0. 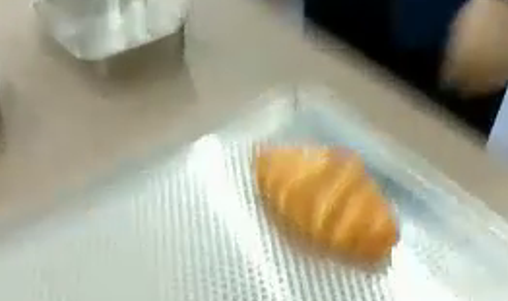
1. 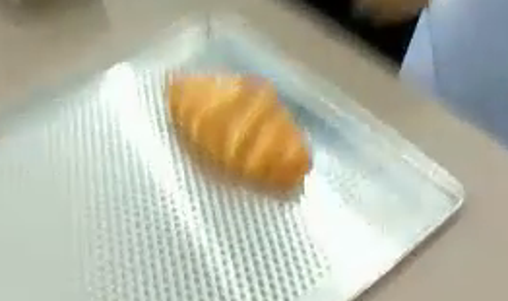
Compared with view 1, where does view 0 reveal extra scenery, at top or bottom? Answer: top
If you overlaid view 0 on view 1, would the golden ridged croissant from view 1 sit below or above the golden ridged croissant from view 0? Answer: above
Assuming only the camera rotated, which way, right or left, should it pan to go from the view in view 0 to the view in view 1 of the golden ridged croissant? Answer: right
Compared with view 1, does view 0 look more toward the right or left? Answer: left
